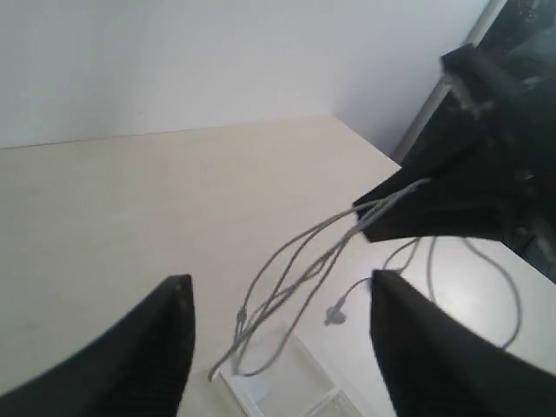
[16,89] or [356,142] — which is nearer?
[16,89]

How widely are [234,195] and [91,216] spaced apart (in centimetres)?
21.5

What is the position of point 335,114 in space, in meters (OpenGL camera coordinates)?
(0.148, 0.188, -1.071)

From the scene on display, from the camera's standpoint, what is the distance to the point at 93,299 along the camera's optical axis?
452mm

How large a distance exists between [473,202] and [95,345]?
0.174 meters

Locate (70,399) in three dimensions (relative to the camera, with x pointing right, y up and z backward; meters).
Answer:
(-0.030, -0.031, -0.063)

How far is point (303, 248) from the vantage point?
2.074ft

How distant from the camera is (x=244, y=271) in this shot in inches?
21.87

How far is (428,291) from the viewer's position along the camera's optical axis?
657 mm

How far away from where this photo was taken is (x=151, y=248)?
533mm

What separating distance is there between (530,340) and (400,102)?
0.768 meters

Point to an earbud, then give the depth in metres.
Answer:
(335, 313), 0.550 metres

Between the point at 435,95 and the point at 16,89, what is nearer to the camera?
the point at 16,89

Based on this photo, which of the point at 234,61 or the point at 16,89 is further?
the point at 234,61

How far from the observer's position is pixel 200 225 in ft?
1.959

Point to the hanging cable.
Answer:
(287, 292)

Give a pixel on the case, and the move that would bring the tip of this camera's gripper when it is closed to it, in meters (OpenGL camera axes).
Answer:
(287,386), offset (0.009, -0.172, -0.326)

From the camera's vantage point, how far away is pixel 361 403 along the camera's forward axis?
1.506 feet

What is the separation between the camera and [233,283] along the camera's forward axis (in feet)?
1.749

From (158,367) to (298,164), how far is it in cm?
74.5
